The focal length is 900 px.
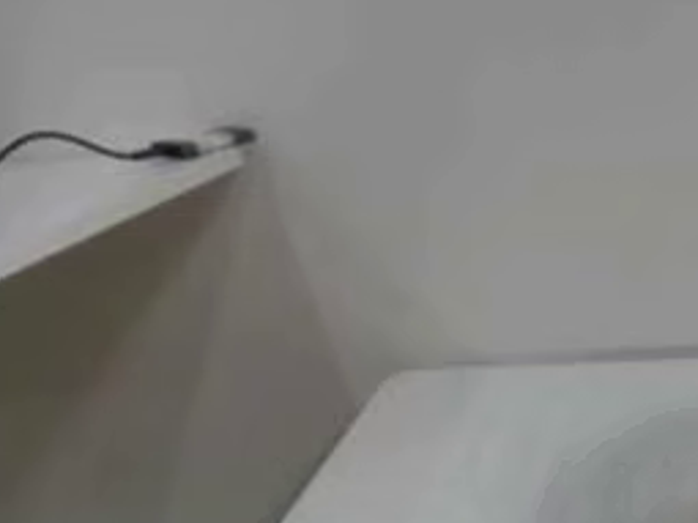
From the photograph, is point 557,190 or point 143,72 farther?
point 143,72

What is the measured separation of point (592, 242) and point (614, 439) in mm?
178

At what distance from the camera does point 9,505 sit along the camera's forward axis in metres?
1.027

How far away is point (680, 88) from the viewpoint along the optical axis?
0.657 metres

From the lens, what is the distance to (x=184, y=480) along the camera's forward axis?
3.079 ft

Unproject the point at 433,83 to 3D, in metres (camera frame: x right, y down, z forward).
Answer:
(0.069, -0.139, 0.728)

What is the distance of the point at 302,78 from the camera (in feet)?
2.520

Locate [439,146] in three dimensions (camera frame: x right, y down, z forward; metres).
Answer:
(0.075, -0.092, 0.742)

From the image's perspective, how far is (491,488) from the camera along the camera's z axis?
1.917 ft

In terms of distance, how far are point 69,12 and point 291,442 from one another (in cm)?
41.5

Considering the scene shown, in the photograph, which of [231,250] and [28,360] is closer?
[231,250]

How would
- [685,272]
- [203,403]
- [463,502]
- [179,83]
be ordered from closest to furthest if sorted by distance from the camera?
[463,502] < [685,272] < [179,83] < [203,403]

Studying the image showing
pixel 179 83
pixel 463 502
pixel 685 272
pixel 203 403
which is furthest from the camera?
pixel 203 403

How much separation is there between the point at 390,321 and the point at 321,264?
77 mm

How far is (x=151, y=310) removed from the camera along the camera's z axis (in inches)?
34.93

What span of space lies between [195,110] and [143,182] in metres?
0.155

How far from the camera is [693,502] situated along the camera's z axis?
1.691 ft

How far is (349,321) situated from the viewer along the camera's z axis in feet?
2.688

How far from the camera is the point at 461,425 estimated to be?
681mm

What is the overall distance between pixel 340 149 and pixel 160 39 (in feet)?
0.566

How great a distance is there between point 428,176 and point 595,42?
172 mm

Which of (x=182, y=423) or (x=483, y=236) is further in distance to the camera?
(x=182, y=423)

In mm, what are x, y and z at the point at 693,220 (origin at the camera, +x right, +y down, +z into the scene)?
(271, -34, 681)
